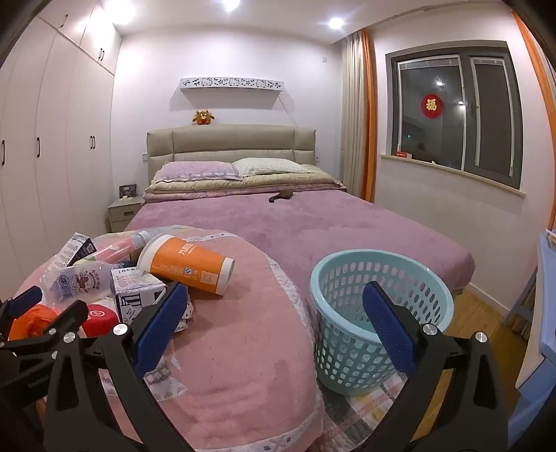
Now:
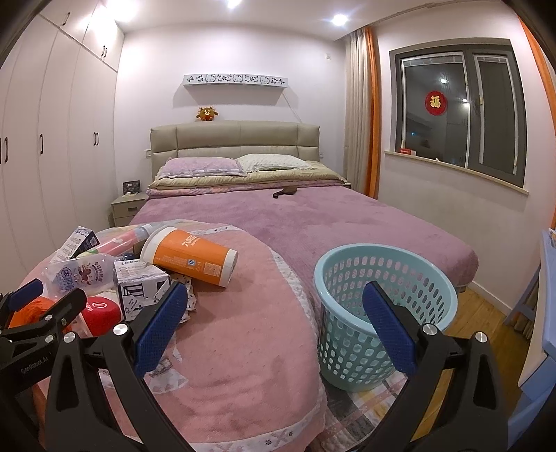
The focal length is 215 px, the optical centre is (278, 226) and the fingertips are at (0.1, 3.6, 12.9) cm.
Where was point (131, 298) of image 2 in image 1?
[129, 308]
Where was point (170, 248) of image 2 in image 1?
[166, 257]
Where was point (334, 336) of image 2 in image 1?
[331, 342]
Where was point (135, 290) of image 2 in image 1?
[133, 300]
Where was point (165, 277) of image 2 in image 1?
[163, 287]
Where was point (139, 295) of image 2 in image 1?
[137, 305]
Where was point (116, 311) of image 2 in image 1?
[114, 319]
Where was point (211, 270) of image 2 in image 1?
[208, 279]
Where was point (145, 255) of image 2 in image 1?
[142, 263]
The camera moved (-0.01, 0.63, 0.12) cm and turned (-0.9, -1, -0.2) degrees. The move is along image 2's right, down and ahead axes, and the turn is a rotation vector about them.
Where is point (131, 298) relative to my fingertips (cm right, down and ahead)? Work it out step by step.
In image 1: (129, 308)
Lens distortion: too large to triangulate
Depth ≈ 15.8 cm
Right of the camera ≈ -13.8 cm
Down from the camera ≈ 6.8 cm
Offset = (right, down, depth) - fingertips = (-13.8, 6.8, 15.8) - (0.1, 3.6, 12.9) = (-13.9, 3.2, 2.9) cm
Is that point where the fingertips would close? no
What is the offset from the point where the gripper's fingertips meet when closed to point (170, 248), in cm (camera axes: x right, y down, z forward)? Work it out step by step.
In image 1: (166, 257)
Lens distortion: too large to triangulate
Depth ≈ 24.2 cm
Right of the camera ≈ -13.4 cm
Down from the camera ≈ 2.8 cm
Offset = (right, down, depth) - fingertips = (-13.4, 2.8, 24.2) - (0.1, 3.6, 12.9) = (-13.5, -0.8, 11.3) cm
Is that point where the fingertips would close? no
